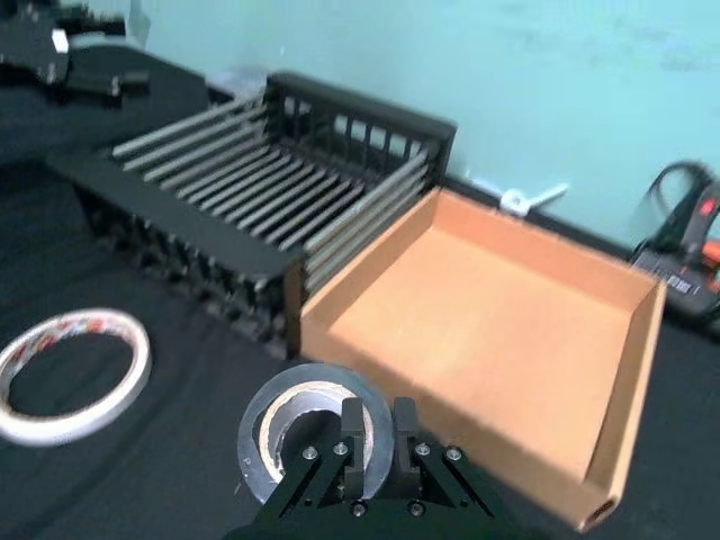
Compared to the brown box seen at <494, 326>, how much farther from the lens is the spot at pixel <434, 48>? Answer: around 0.112 m
Which is the more distant of the spot at pixel <381, 432> and the spot at pixel <352, 244>? Answer: the spot at pixel <352, 244>
How far is the spot at pixel <429, 469> from me, looking through this camera? Answer: around 0.149 m
Quick one: the spot at pixel <564, 404> nearer the lens than the spot at pixel <618, 307>? Reply YES or NO. Answer: YES
Given 0.25 m, is the spot at pixel <572, 276> nearer the camera than that? Reply YES or NO. Answer: NO
